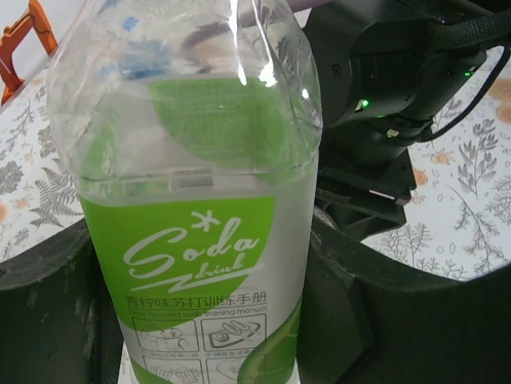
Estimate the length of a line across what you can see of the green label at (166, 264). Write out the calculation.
Actual span ≈ 3.6 cm
Opposite edges: (101, 264), (264, 264)
Span in pixels = 264 - 101 = 163 px
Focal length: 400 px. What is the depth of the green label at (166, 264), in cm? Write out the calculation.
Distance from the camera = focal length · actual span / span in pixels = 400 · 3.6 / 163 = 8.8 cm
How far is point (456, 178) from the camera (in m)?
0.425
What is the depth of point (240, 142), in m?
0.075
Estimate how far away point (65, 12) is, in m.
0.780
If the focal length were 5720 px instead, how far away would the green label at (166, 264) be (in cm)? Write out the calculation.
Distance from the camera = focal length · actual span / span in pixels = 5720 · 3.6 / 163 = 126.3 cm
